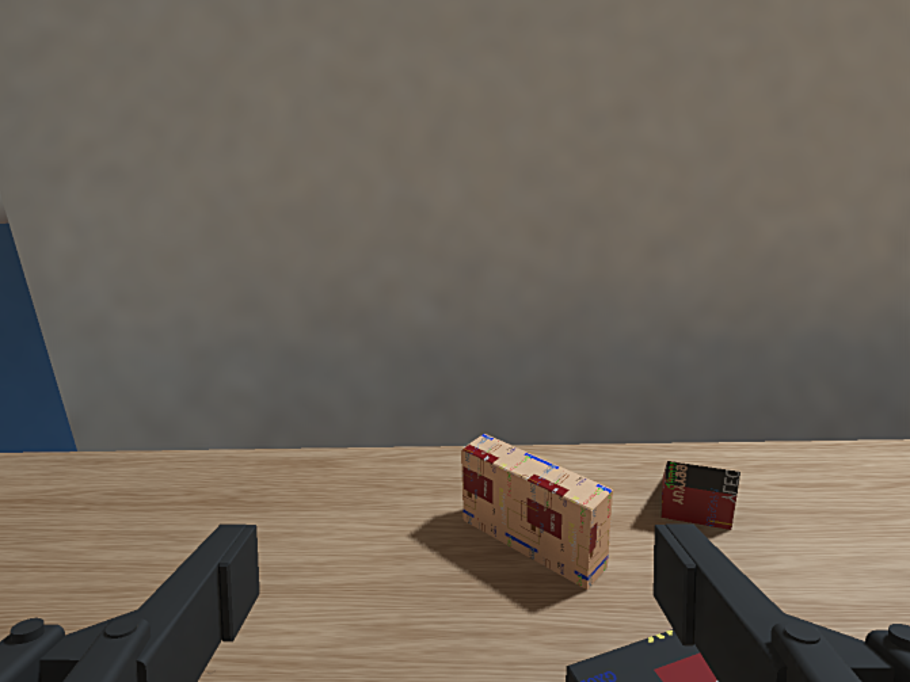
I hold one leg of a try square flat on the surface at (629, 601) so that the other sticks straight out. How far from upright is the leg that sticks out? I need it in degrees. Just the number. 0
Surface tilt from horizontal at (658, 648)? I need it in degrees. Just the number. 0
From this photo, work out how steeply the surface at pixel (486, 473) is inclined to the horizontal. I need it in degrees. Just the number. 90
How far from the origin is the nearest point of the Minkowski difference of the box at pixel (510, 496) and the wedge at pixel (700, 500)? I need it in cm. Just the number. 6
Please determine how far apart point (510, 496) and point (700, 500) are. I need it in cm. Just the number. 13
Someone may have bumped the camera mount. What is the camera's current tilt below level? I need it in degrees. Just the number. 24
